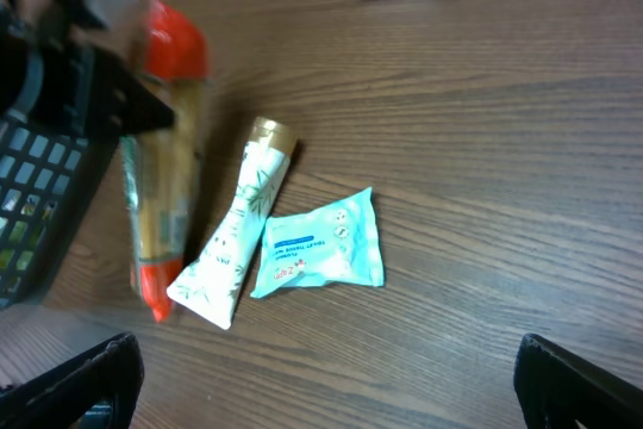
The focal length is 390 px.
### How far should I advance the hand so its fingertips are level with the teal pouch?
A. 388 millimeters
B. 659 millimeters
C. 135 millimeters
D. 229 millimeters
D.

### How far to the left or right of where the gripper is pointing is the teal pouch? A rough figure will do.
6 millimeters to the left.

